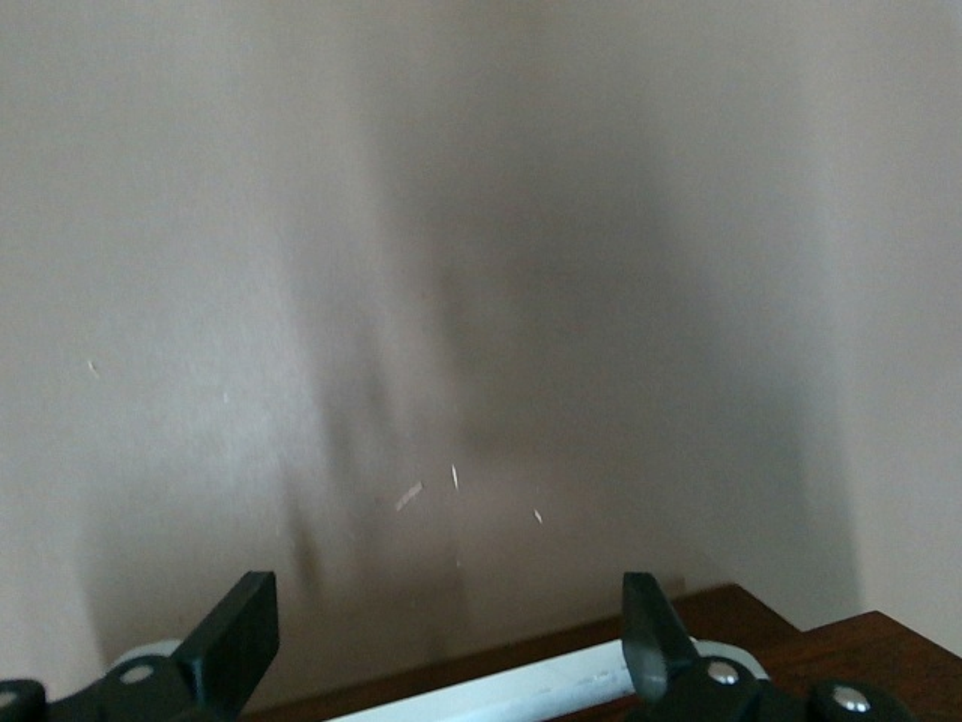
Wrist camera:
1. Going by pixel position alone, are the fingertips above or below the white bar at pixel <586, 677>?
above
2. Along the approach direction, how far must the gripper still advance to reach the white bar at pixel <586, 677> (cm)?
2.6 cm
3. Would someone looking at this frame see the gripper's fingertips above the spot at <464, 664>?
yes
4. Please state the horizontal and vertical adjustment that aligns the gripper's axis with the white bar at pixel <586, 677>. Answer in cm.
4.4 cm right, 4.4 cm down
